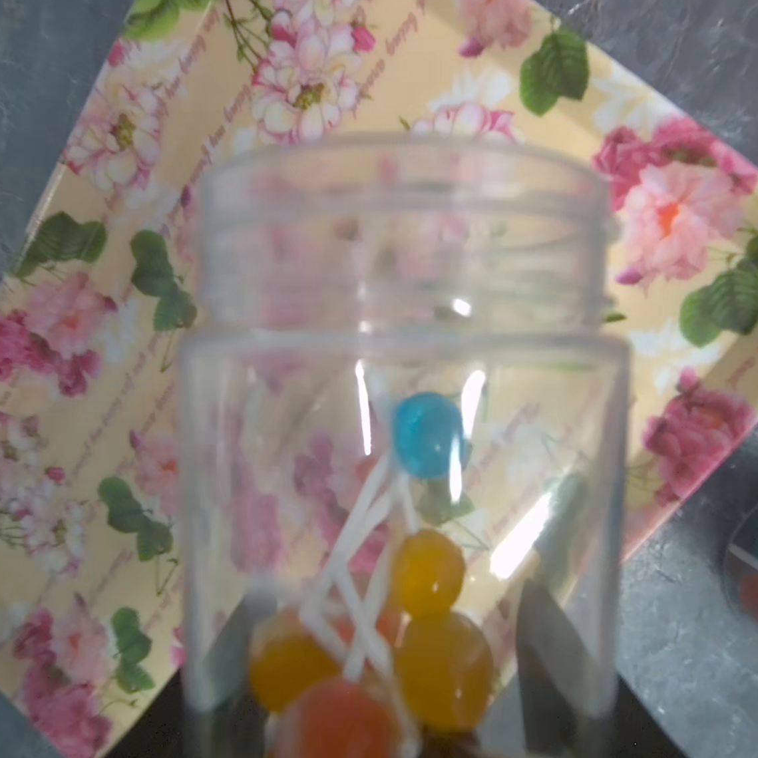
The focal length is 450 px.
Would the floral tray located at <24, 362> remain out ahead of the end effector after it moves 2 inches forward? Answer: Yes
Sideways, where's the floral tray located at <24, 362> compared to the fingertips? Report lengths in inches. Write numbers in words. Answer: Six inches left
